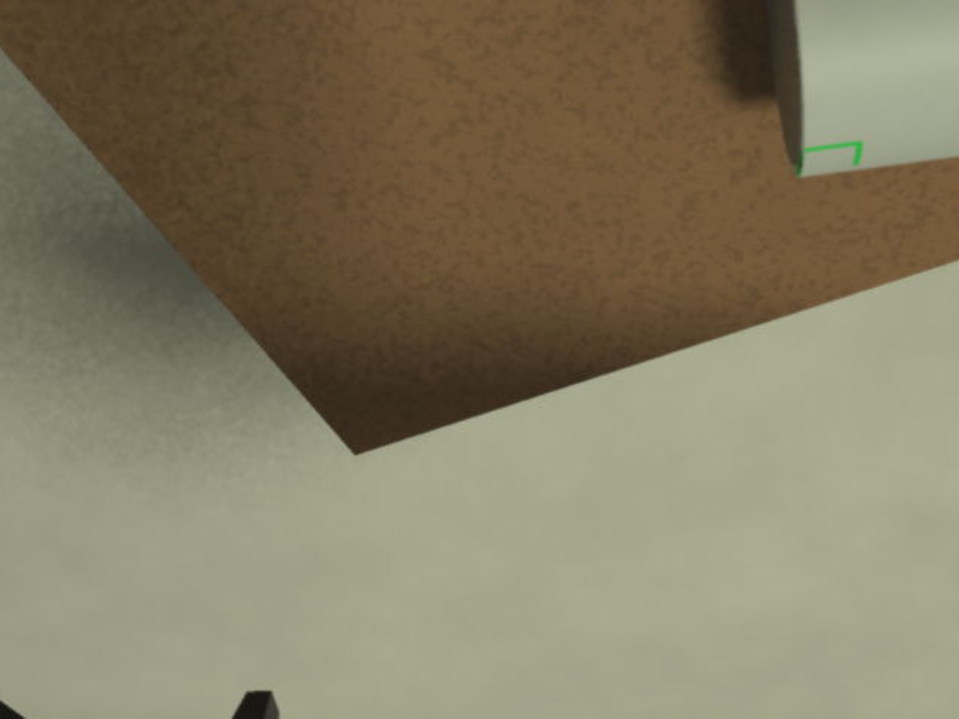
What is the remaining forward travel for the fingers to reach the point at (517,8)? Around 7.2 cm forward.
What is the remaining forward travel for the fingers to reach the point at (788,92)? Around 4.9 cm forward.
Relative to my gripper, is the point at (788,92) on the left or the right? Right, judging by the image.
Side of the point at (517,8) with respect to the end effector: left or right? Confirmed: left.
